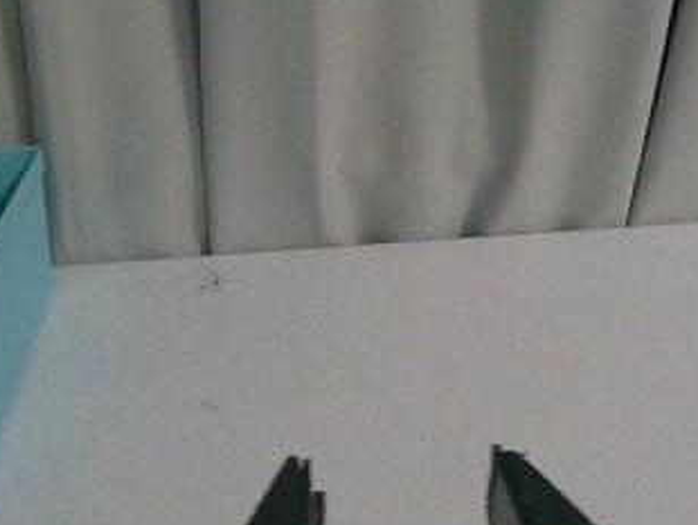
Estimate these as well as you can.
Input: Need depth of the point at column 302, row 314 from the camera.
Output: 60.6 cm from the camera.
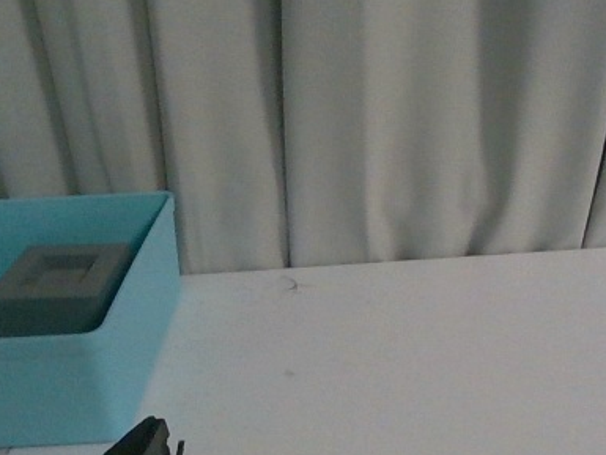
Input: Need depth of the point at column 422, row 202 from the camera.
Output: 64.9 cm from the camera.
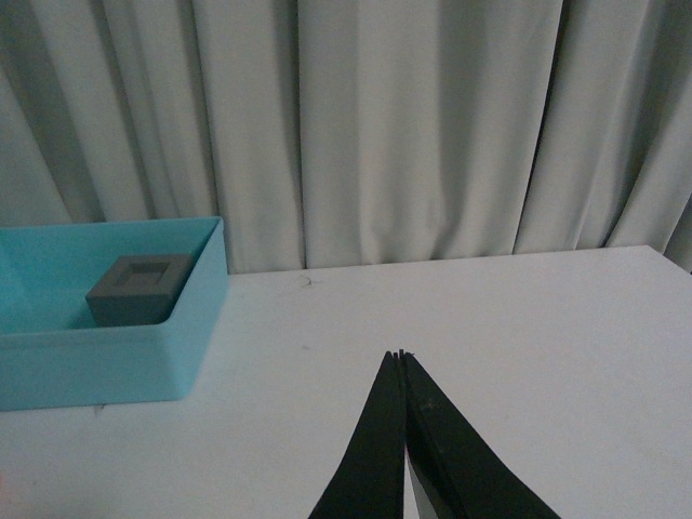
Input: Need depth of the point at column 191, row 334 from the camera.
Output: 44.8 cm from the camera.
